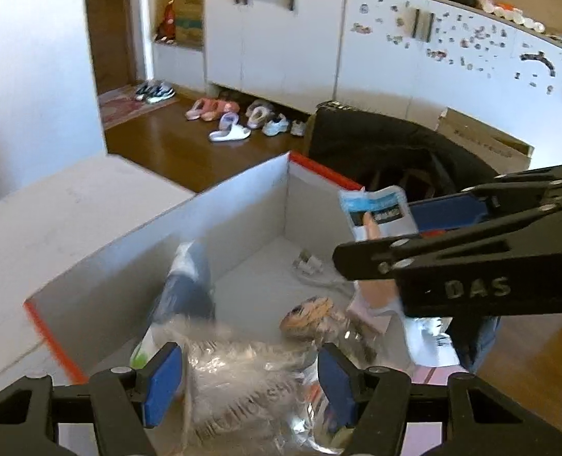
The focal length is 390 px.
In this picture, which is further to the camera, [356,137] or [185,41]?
[185,41]

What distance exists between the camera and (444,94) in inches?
62.22

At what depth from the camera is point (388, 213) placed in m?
0.22

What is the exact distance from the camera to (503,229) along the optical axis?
4.71 inches

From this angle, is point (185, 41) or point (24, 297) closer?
point (24, 297)

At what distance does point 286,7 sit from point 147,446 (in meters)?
2.17

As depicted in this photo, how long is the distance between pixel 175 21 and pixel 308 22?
1130mm

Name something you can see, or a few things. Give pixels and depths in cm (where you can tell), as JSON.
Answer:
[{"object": "open red box", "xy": [150, 245], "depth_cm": 29.0}, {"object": "foil packet", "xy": [243, 400]}]

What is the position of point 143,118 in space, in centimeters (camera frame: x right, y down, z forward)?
(-91.6, -75.3, 243.0)

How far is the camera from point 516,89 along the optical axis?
1.35m

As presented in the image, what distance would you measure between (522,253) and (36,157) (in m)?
1.32

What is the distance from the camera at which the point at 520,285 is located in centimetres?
9.5

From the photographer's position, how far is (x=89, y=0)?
7.281 feet

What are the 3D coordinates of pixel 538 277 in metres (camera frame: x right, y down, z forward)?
(0.073, 0.012, 0.091)

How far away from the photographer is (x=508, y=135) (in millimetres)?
1447

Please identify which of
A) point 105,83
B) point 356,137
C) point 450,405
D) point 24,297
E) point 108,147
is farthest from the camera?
point 105,83

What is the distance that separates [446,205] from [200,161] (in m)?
1.93

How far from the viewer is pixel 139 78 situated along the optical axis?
9.303 ft
